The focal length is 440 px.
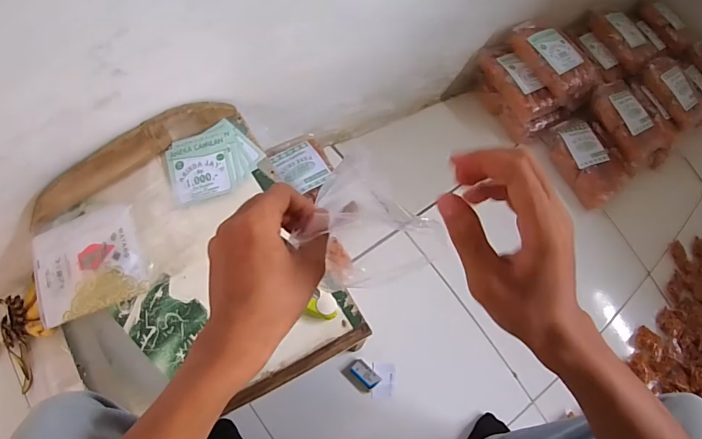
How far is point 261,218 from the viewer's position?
29.5 centimetres

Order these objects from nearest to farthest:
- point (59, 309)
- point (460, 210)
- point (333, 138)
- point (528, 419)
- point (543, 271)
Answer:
1. point (543, 271)
2. point (460, 210)
3. point (59, 309)
4. point (528, 419)
5. point (333, 138)

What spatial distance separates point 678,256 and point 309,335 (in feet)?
2.722

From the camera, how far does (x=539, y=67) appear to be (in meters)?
0.800

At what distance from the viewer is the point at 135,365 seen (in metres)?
0.528

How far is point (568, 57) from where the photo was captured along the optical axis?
78.7 cm

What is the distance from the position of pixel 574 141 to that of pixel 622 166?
0.124 metres

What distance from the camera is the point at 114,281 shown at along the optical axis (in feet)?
1.808

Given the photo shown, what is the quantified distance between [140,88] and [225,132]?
0.157m

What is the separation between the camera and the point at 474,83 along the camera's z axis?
0.891 meters

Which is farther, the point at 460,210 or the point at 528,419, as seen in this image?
the point at 528,419

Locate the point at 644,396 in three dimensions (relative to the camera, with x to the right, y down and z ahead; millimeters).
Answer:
(208, 113, 239)

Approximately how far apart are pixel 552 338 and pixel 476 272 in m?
0.067

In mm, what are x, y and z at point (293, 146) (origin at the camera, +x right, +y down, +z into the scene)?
(-107, -138, 826)

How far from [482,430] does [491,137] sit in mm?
572

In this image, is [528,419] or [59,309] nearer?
[59,309]

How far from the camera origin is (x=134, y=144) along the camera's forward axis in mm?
596

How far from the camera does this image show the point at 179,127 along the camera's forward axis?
0.620m

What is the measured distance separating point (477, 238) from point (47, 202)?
0.616 metres

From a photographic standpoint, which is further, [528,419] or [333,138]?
[333,138]

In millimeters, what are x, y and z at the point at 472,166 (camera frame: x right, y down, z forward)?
(76, -34, 269)

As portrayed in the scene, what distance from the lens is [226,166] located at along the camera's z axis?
63.3 cm

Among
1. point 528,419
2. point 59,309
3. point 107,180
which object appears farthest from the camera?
point 528,419
